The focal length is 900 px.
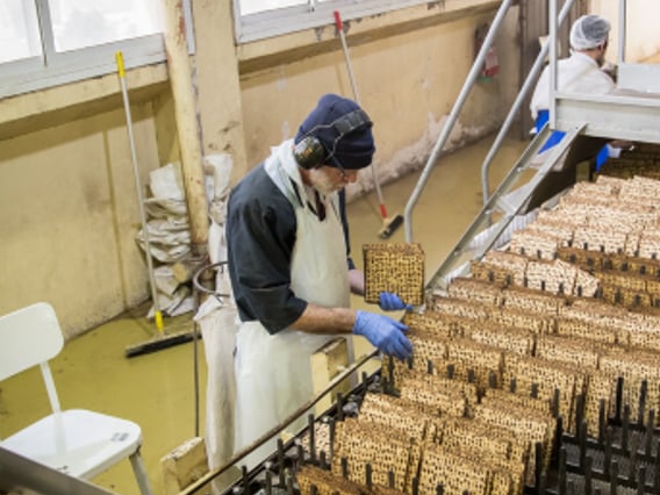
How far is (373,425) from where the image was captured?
240 centimetres

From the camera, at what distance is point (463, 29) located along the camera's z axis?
32.0 ft

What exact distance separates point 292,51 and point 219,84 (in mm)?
1151

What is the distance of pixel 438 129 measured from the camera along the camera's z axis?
965 cm

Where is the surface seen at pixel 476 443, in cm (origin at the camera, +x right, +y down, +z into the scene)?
(38, 51, 229)

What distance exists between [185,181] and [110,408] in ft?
5.84

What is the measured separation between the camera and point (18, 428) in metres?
5.10

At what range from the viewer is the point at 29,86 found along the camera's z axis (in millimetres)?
5375

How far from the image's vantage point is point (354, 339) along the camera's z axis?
5151 millimetres

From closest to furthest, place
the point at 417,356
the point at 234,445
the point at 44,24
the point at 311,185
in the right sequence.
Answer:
the point at 417,356, the point at 311,185, the point at 234,445, the point at 44,24

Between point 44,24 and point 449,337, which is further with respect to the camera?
point 44,24

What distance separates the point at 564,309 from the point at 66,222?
398cm

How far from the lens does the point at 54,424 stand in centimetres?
381

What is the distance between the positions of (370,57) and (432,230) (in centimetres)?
191

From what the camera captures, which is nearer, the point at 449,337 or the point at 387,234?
the point at 449,337

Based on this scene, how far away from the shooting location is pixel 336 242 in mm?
3557

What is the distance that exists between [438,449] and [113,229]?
14.7ft

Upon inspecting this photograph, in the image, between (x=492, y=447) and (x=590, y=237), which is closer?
(x=492, y=447)

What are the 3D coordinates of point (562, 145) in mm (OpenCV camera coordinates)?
(1066, -465, 4002)

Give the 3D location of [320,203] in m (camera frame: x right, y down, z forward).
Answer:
(-0.03, -0.17, 3.42)

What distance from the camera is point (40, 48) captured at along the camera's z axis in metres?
5.56

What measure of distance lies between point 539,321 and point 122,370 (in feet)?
11.6

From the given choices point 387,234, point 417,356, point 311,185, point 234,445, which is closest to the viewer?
point 417,356
